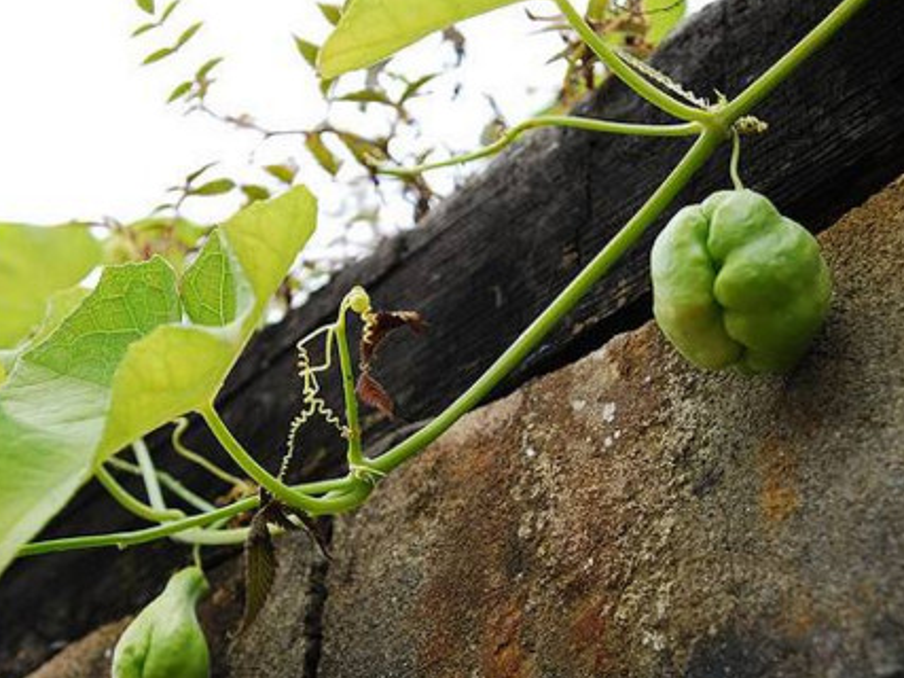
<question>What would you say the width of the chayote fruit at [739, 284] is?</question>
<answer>around 7.6 centimetres</answer>
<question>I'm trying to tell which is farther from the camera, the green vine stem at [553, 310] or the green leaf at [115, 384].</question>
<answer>the green vine stem</answer>
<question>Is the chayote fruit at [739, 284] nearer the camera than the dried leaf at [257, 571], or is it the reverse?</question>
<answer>the chayote fruit</answer>
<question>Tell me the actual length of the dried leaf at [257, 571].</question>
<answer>around 6.1 centimetres</answer>
